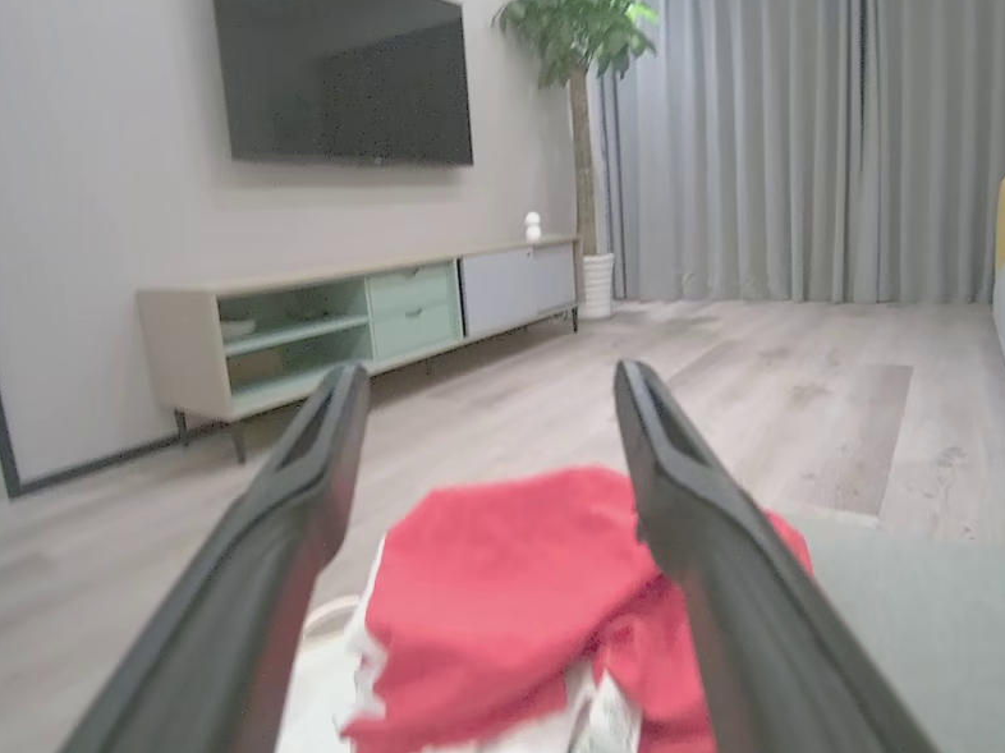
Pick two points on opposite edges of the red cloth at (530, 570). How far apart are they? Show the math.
Real size ≈ 12.6 cm
Opposite edges: (530, 478), (530, 716)
Size in the image = 716 - 478 = 238 px
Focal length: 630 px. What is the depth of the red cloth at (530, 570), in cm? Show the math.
Depth = focal length * real size / size in the image = 630 * 12.6 / 238 = 33.4 cm
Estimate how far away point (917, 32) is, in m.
2.996
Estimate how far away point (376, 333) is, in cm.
210.6
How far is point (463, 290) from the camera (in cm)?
242.8
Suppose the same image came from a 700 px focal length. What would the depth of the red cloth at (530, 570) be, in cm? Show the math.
Depth = focal length * real size / size in the image = 700 * 12.6 / 238 = 37.1 cm
